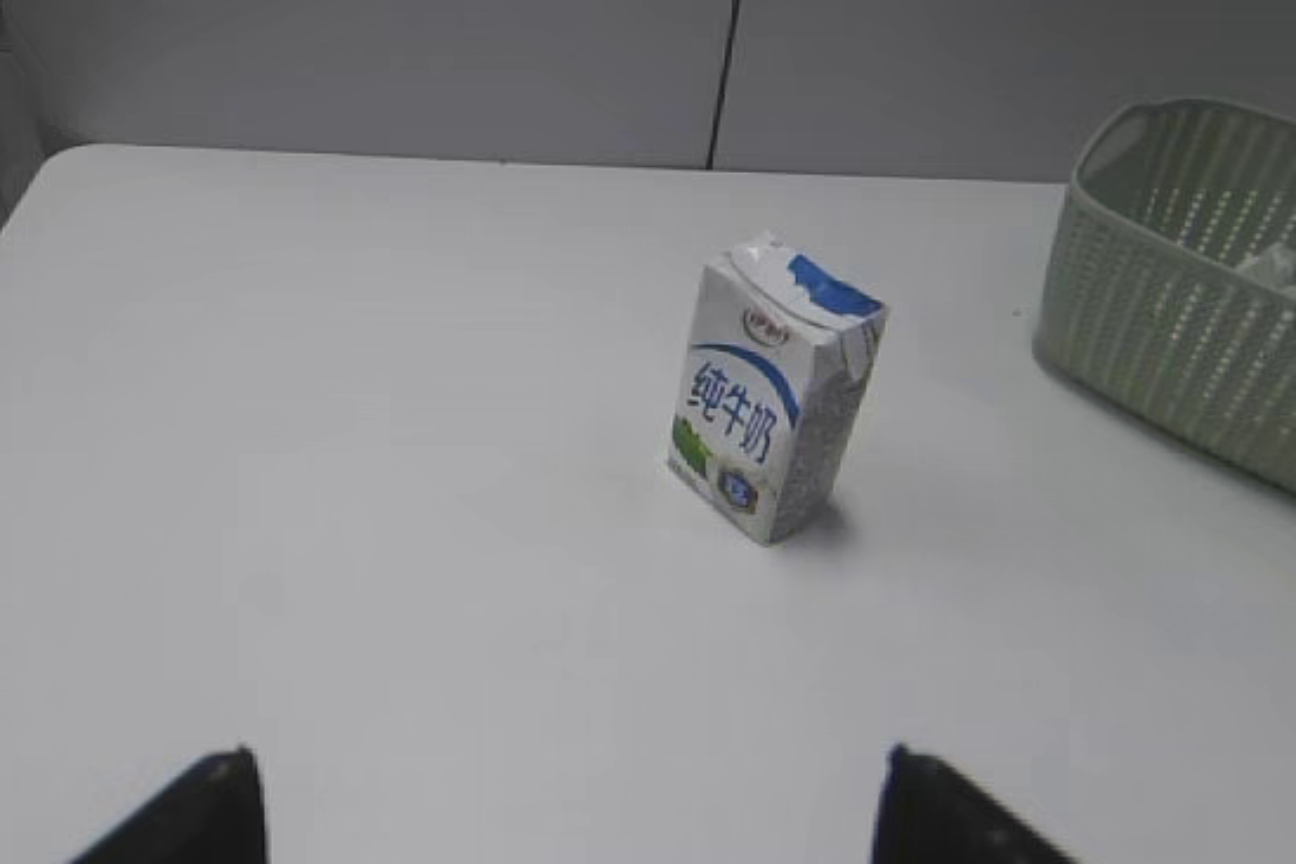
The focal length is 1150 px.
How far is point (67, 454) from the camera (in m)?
0.507
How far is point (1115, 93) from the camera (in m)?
0.670
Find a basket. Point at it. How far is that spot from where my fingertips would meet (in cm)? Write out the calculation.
Where the fingertips would meet: pixel (569, 846), depth: about 12.0 cm
Basket: pixel (1183, 187), depth: about 59.0 cm
Ahead = object depth - fingertip depth = 59.0 - 12.0 = 47.0 cm
Right of the fingertips: about 31.8 cm
Down from the fingertips: about -20.7 cm
Distance = sqrt(ahead^2 + right^2 + down^2) = sqrt(47.0^2 + 31.8^2 + (-20.7)^2) = 60.4 cm
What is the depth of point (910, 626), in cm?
46.1
